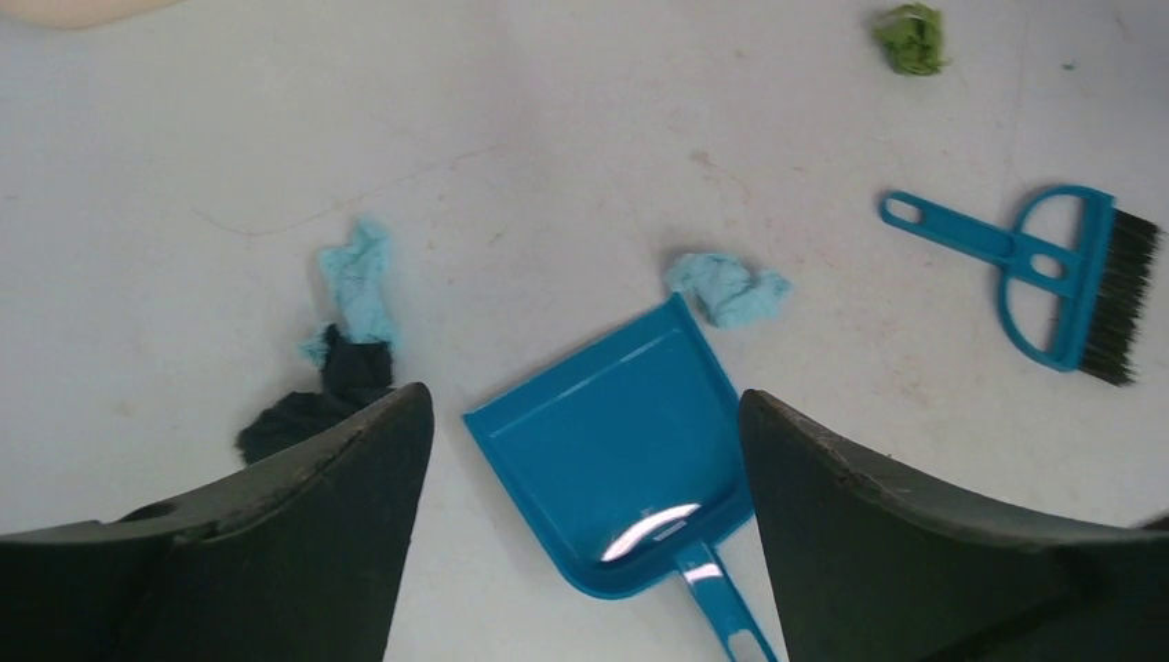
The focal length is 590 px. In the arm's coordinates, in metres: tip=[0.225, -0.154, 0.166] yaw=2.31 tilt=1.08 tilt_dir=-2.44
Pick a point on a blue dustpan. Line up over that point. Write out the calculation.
Blue dustpan: at (607, 437)
Where the gripper would land: (565, 427)
Error right in the picture ≈ 0.021 m
Error up in the picture ≈ -0.005 m
Picture right, in the arm's axes = (cos(yaw), sin(yaw)) = (cos(2.31), sin(2.31)) = (-0.674, 0.739)
Picture up, in the arm's axes = (-sin(yaw), cos(yaw)) = (-0.739, -0.674)
Move = error right × picture right + error up × picture up = 0.021 × (-0.674, 0.739) + (-0.005) × (-0.739, -0.674) = (-0.010, 0.019) m
New position = tip + move = (0.225, -0.154) + (-0.010, 0.019) = (0.215, -0.135) m
Distance to move = √((-0.010)² + 0.019²) = 0.021 m
Already lined up (within 0.02 m)? 0.021 ≥ 0.02, so no
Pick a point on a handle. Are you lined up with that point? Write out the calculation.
Handle: at (699, 566)
Where the gripper would land: (565, 427)
Error right in the picture ≈ 0.063 m
Error up in the picture ≈ -0.066 m
Picture right, in the arm's axes = (cos(yaw), sin(yaw)) = (cos(2.31), sin(2.31)) = (-0.674, 0.739)
Picture up, in the arm's axes = (-sin(yaw), cos(yaw)) = (-0.739, -0.674)
Move = error right × picture right + error up × picture up = 0.063 × (-0.674, 0.739) + (-0.066) × (-0.739, -0.674) = (0.006, 0.091) m
New position = tip + move = (0.225, -0.154) + (0.006, 0.091) = (0.231, -0.063) m
Distance to move = √(0.006² + 0.091²) = 0.091 m
Lined up (within 0.02 m)? 0.091 ≥ 0.02, so no
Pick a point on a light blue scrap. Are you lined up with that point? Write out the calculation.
Light blue scrap: at (740, 297)
Where the gripper would land: (565, 427)
Error right in the picture ≈ 0.086 m
Error up in the picture ≈ 0.062 m
Picture right, in the arm's axes = (cos(yaw), sin(yaw)) = (cos(2.31), sin(2.31)) = (-0.674, 0.739)
Picture up, in the arm's axes = (-sin(yaw), cos(yaw)) = (-0.739, -0.674)
Move = error right × picture right + error up × picture up = 0.086 × (-0.674, 0.739) + 0.062 × (-0.739, -0.674) = (-0.104, 0.022) m
New position = tip + move = (0.225, -0.154) + (-0.104, 0.022) = (0.121, -0.132) m
Distance to move = √((-0.104)² + 0.022²) = 0.106 m
Lined up (within 0.02 m)? 0.106 ≥ 0.02, so no
